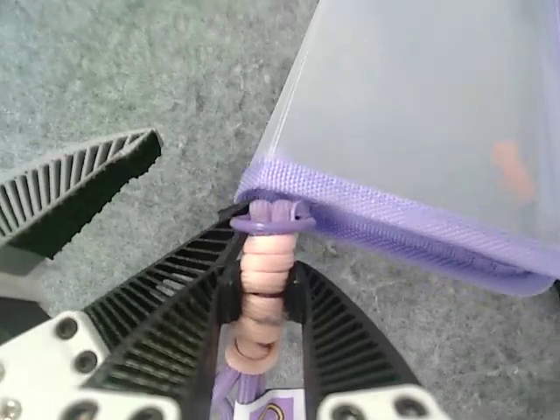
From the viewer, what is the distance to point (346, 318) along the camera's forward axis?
0.101 meters

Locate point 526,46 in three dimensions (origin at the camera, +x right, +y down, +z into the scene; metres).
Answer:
(0.147, -0.102, 0.245)

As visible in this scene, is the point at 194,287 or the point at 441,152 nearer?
the point at 194,287

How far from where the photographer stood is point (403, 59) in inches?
9.80

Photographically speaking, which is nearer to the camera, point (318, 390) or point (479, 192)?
point (318, 390)

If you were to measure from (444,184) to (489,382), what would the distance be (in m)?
0.128

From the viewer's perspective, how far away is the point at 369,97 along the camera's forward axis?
25.0 centimetres

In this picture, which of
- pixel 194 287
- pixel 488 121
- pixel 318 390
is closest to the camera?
pixel 318 390

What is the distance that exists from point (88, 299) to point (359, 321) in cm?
23.0

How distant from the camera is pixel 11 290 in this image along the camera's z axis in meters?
0.123

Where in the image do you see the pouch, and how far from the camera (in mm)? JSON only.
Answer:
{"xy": [420, 105], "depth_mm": 249}

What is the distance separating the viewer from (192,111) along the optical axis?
257mm

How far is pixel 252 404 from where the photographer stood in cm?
12.6

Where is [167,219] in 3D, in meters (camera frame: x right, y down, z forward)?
(-0.080, 0.006, 0.260)

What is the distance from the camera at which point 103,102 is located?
260 mm

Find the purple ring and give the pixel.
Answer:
(272, 224)

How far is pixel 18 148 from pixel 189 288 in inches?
9.00

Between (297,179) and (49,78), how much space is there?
22.3 cm

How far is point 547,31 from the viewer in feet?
0.803
